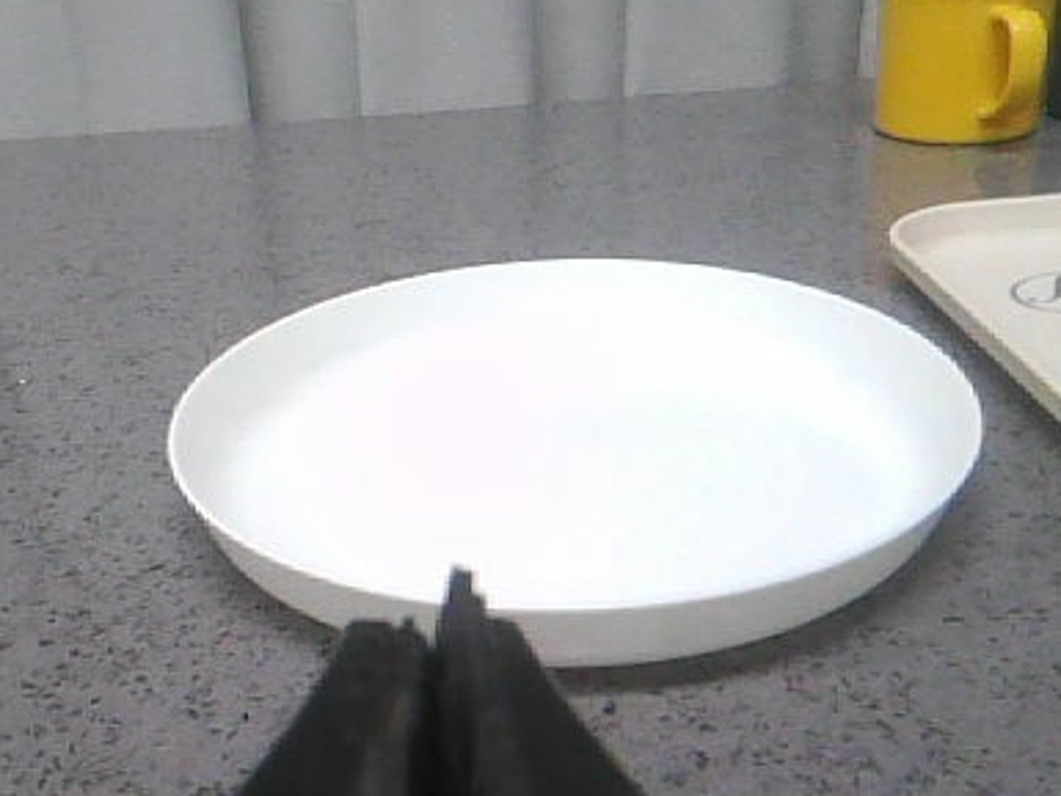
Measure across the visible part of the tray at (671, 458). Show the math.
Real size ≈ 17.1 cm
Opposite edges: (172, 462), (971, 462)
Size in pixels = 971 - 172 = 799 px
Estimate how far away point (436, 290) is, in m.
0.40
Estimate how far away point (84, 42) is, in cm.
67.9
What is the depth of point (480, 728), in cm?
9.3
